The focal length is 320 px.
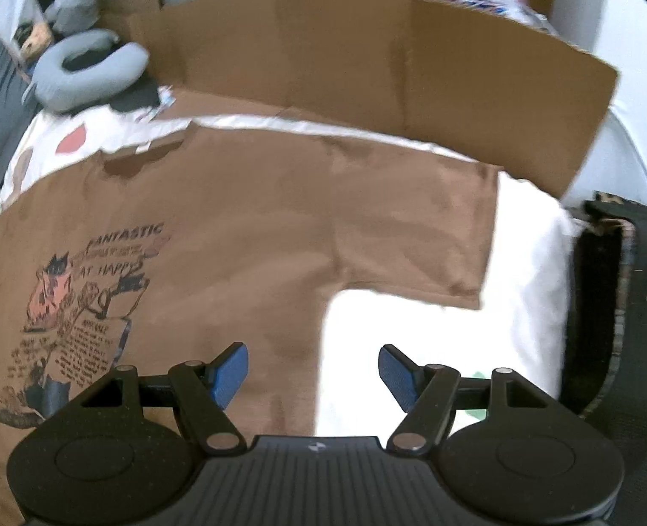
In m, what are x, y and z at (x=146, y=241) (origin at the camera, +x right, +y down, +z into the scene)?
(-0.191, -0.025, 0.302)

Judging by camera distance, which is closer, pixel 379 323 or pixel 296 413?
pixel 296 413

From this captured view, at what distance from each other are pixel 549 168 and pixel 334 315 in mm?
302

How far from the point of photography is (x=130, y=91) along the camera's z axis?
0.50 m

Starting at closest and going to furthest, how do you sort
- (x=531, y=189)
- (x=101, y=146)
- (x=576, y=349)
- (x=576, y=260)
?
(x=576, y=349) < (x=576, y=260) < (x=531, y=189) < (x=101, y=146)

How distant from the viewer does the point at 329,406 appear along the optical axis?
20.9 cm

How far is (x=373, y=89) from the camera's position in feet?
1.22

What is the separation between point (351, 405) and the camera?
0.21m

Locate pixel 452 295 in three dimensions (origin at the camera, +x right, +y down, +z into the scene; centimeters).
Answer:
(11.0, 2.7, 25.2)

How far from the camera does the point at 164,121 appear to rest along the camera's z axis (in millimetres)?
463

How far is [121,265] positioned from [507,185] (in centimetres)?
43.8

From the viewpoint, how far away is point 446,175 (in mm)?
327

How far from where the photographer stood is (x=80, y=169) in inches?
15.18

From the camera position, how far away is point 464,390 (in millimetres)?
80

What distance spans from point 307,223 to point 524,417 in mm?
264

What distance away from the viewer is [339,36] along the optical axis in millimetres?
341

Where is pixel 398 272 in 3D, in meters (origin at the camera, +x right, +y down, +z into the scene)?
(0.065, 0.008, 0.267)

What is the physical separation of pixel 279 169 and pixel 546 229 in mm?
311

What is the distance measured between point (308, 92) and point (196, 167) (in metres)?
0.21

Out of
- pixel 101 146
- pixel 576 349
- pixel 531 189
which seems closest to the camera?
pixel 576 349

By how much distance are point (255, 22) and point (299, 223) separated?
0.37 meters

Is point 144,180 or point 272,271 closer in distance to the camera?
point 272,271
